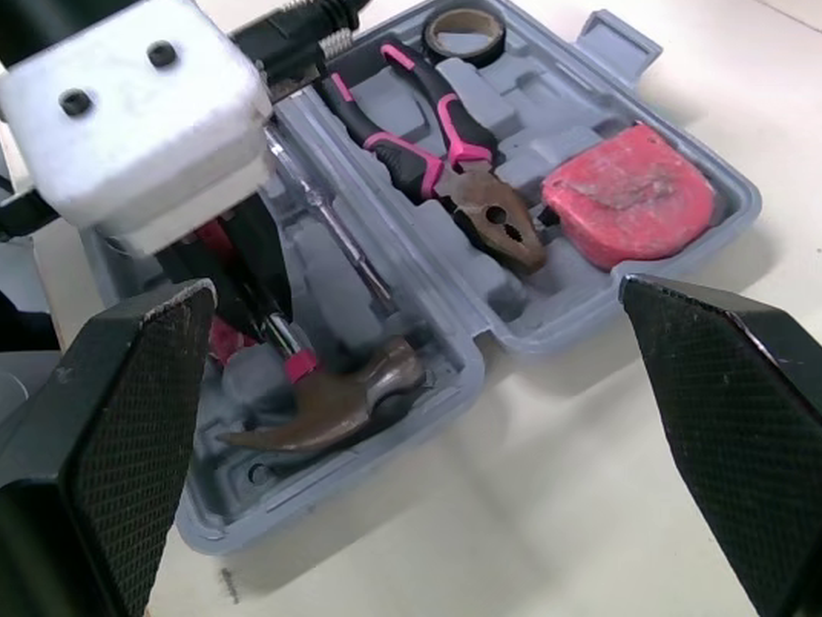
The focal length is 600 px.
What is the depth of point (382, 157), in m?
0.279
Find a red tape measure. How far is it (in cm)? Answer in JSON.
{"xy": [626, 195], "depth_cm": 23.5}
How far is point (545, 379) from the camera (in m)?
0.217
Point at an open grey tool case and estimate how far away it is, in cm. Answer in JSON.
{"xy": [557, 111], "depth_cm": 28.2}
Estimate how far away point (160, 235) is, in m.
0.131
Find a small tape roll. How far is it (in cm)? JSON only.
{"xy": [460, 31], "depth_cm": 32.7}
